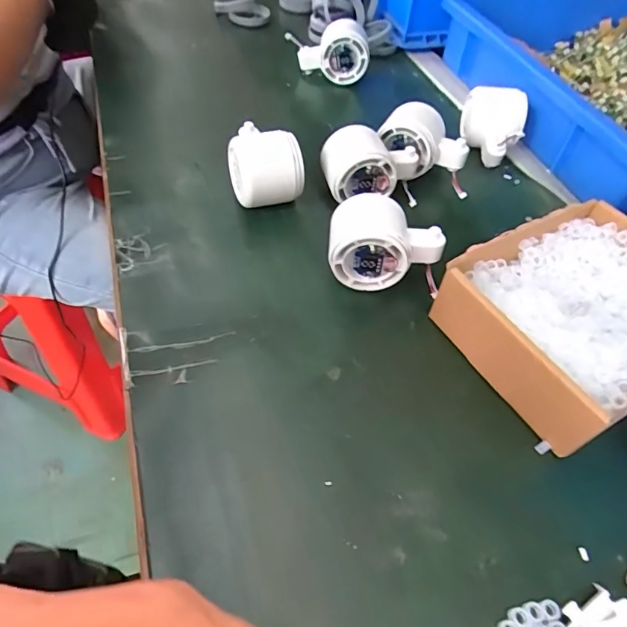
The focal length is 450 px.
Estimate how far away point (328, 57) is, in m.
0.540
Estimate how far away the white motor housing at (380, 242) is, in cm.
34.7
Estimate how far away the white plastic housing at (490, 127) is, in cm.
47.1
